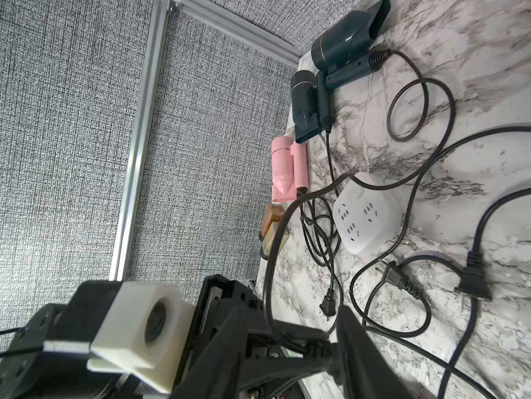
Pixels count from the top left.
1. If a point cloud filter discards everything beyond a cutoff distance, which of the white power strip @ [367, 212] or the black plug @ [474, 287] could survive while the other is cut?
The black plug.
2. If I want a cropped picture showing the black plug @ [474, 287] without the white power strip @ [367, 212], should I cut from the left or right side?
Left.
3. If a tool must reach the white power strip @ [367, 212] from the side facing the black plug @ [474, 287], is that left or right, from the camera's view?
Right.
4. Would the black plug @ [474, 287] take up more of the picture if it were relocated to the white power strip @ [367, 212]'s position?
No.
